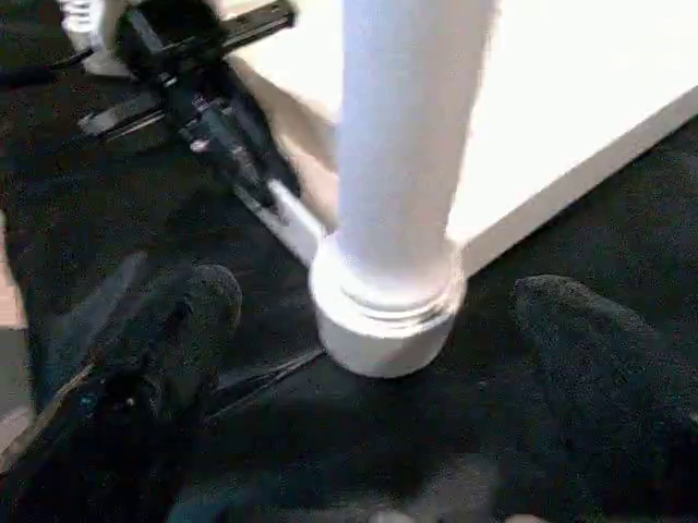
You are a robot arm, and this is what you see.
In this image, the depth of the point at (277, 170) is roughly 0.203m.
